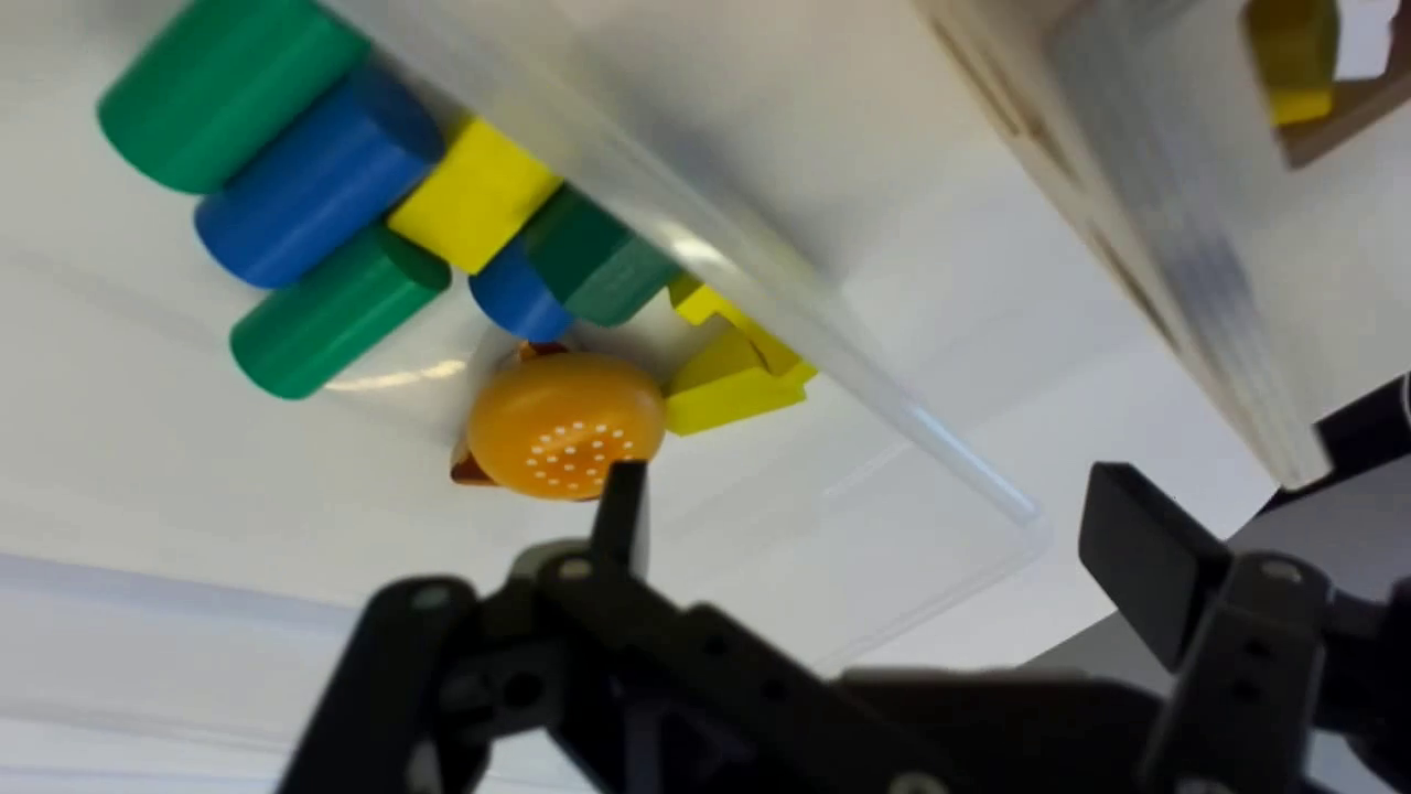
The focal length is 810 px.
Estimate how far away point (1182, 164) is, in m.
0.106
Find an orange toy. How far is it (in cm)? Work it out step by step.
Pixel: (568, 425)
Edge pixels: (466, 427), (665, 427)
Apparent size = 665 - 466 = 199 px
Actual size ≈ 6.6 cm
Distance from the camera = focal length * actual size / apparent size = 810 * 6.6 / 199 = 26.9 cm
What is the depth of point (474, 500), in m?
0.340
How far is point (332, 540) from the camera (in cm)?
34.5
